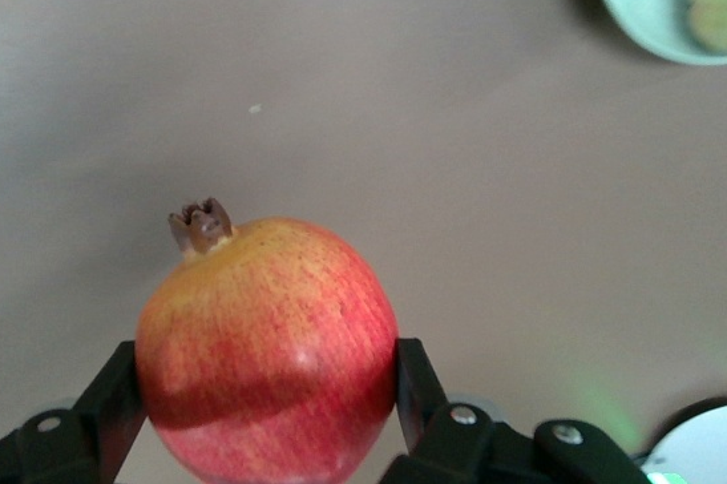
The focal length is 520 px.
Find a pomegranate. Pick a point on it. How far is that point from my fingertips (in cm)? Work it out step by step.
Where the fingertips would meet: at (271, 355), depth: about 16.4 cm
Pomegranate: at (267, 333), depth: about 12.2 cm
Ahead = object depth - fingertip depth = 12.2 - 16.4 = -4.2 cm
Right of the fingertips: about 0.2 cm
Down from the fingertips: about -2.1 cm
Straight-line distance = sqrt(ahead^2 + right^2 + down^2) = sqrt((-4.2)^2 + 0.2^2 + (-2.1)^2) = 4.7 cm
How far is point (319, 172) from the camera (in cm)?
36.9
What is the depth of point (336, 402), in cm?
12.2
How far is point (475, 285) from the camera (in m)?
0.427
